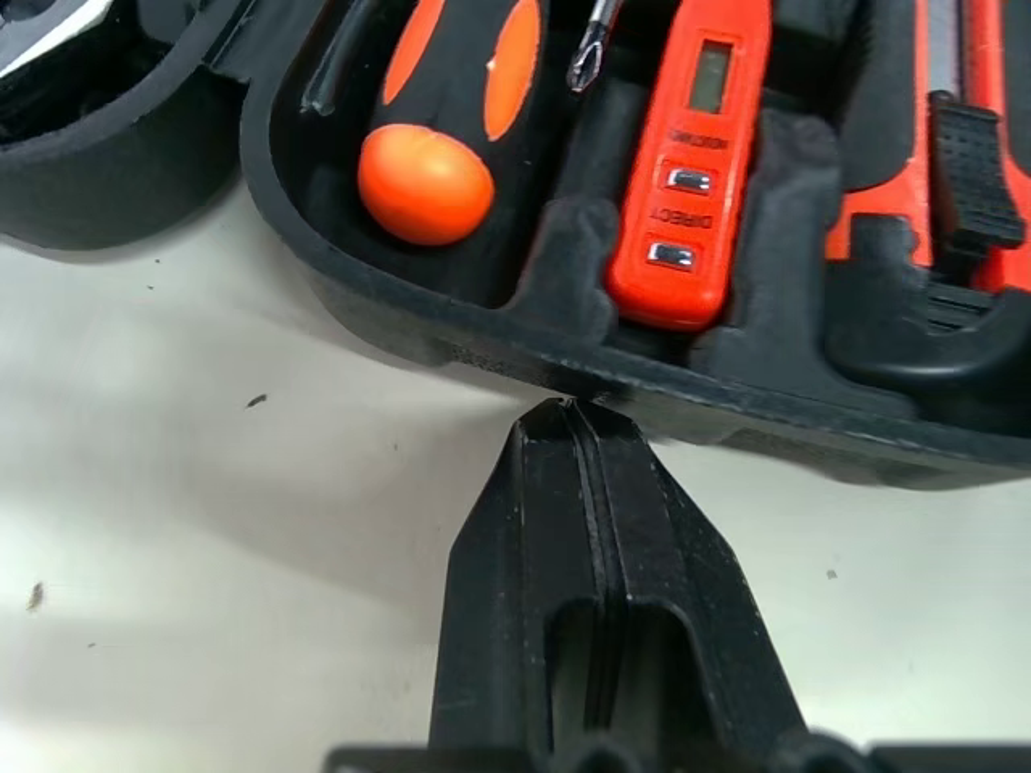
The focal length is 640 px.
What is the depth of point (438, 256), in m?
0.10
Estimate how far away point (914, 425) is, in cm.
7.9
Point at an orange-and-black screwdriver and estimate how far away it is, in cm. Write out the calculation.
Position in the image: (463, 73)
Opposite edges: (382, 88), (518, 135)
Size in pixels = sqrt((518 - 382)**2 + (135 - 88)**2) = 144 px
Actual size ~ 2.2 cm
Distance from the camera = focal length * actual size / size in pixels = 640 * 2.2 / 144 = 9.8 cm
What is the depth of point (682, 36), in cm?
10.5
